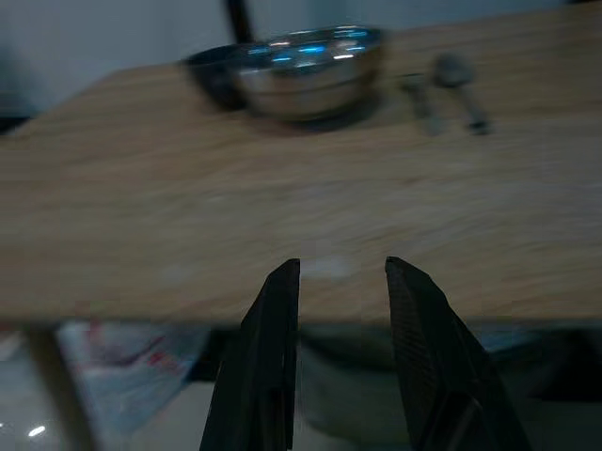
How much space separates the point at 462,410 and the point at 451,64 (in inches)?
17.90

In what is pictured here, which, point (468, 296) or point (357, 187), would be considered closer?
point (468, 296)

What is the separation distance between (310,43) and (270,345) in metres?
0.459

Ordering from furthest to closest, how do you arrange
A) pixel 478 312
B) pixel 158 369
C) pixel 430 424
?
pixel 158 369 → pixel 478 312 → pixel 430 424

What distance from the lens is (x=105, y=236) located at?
307 millimetres

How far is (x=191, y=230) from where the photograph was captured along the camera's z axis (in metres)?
0.291

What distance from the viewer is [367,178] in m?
0.301

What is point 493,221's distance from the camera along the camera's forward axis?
0.774 feet

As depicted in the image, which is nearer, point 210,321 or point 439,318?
point 439,318

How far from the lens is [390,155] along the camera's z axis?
12.69 inches

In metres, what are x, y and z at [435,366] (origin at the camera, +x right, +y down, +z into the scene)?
(0.025, 0.027, 0.069)

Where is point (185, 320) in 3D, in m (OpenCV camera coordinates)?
(-0.067, 0.060, 0.223)

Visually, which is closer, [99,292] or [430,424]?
[430,424]

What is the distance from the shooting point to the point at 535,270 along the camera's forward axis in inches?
7.92

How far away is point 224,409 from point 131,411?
0.986 metres

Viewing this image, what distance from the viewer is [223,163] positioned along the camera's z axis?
37.3 cm

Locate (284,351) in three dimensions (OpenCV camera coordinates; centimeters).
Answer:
(-0.3, 2.6, 7.2)

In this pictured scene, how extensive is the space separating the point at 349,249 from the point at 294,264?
14.0 cm

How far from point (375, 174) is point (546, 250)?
13.2 centimetres

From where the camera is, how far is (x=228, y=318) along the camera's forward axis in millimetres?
216

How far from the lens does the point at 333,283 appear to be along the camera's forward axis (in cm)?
22.0

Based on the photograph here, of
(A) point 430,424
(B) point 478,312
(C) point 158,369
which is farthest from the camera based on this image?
(C) point 158,369

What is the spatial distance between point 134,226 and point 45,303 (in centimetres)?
8.3
